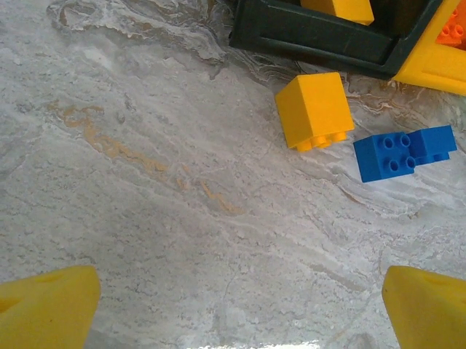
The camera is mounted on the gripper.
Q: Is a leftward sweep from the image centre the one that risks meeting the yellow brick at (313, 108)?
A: no
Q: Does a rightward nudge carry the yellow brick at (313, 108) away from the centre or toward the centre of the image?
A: away from the centre
